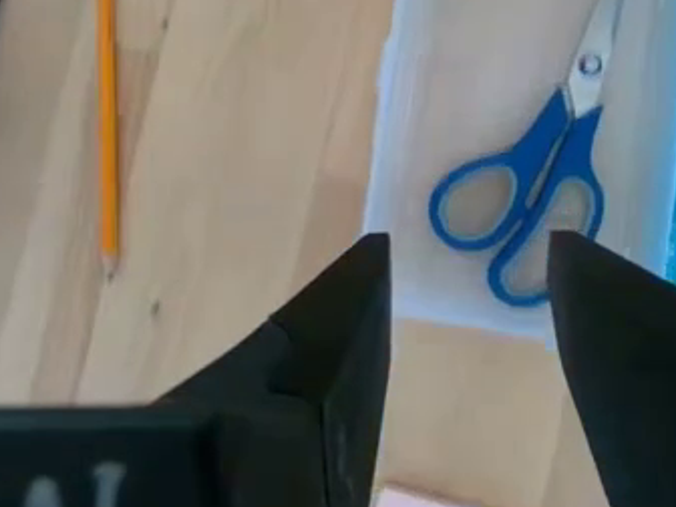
<question>Would you be wrong to say the blue-handled scissors is in neither the centre nor the left of the picture?</question>
<answer>no</answer>
<question>Relative to the blue-handled scissors, is steering to the left a move away from or toward it?</question>
<answer>away from</answer>
